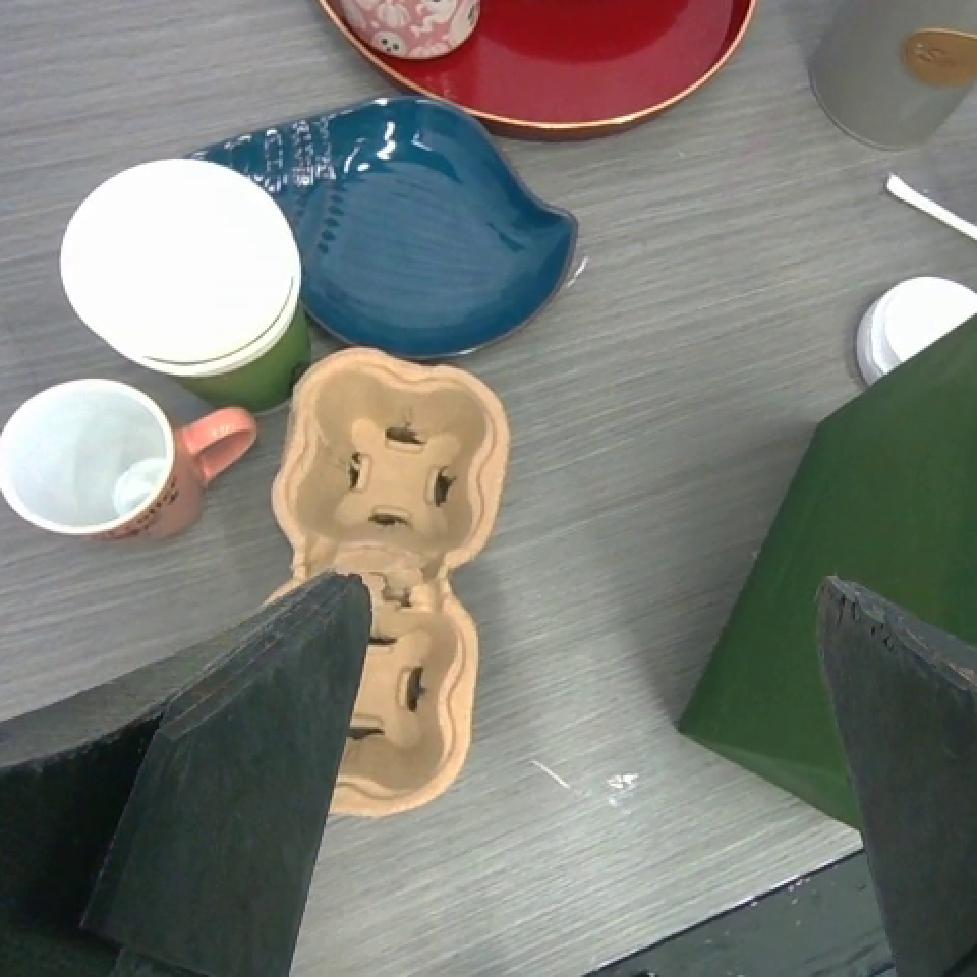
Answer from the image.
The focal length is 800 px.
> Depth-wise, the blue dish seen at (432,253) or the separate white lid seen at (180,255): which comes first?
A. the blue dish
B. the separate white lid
B
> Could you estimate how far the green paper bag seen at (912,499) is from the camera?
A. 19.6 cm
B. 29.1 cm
B
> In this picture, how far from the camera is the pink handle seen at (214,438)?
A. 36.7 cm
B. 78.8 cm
A
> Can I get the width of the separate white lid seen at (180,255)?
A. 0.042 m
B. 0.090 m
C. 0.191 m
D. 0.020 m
B
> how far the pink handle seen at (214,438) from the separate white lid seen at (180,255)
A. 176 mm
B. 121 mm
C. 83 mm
C
